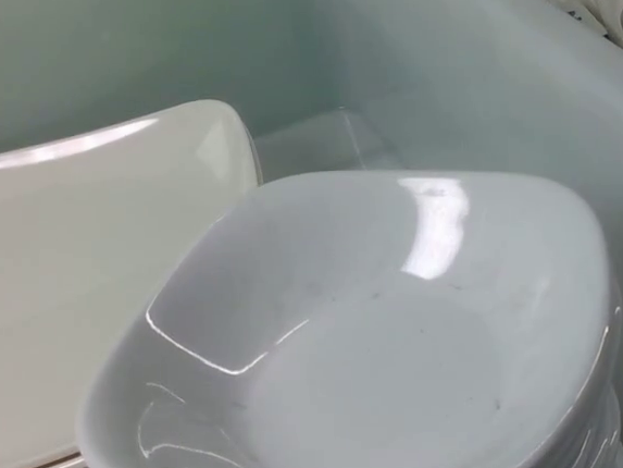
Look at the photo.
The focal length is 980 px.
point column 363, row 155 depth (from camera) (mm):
594
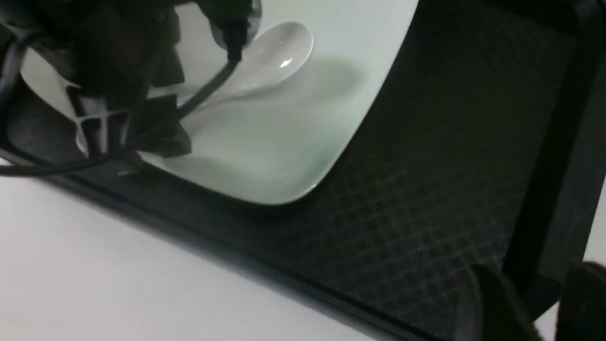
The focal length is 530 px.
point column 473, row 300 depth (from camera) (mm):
98
